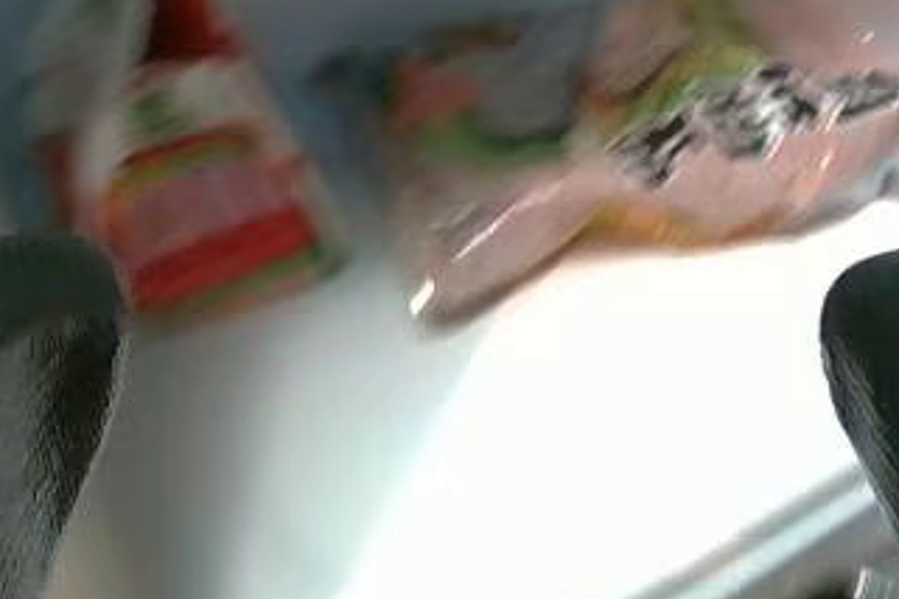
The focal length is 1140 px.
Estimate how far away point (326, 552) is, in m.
0.248
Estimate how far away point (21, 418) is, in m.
0.077
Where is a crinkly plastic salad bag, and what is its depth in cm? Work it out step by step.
Location: (695, 110)
Opposite edges: (389, 187), (885, 59)
Size in pixels = sqrt((885 - 389)^2 + (187 - 59)^2) = 512 px
Actual size ≈ 14.6 cm
Depth = focal length * actual size / size in pixels = 1140 * 14.6 / 512 = 32.5 cm
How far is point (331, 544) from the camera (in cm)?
25.0
